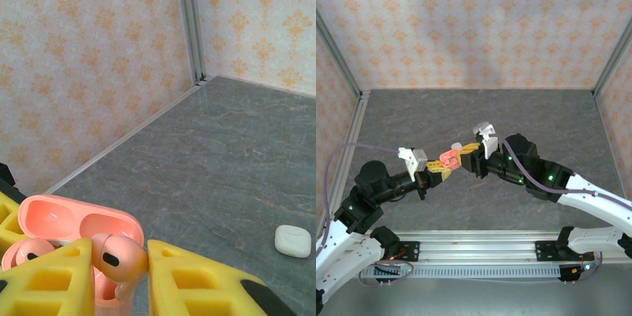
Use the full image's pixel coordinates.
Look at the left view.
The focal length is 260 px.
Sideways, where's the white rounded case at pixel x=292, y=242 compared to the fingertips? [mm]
Right 249 mm.

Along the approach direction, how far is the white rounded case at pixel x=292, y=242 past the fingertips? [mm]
212 mm.

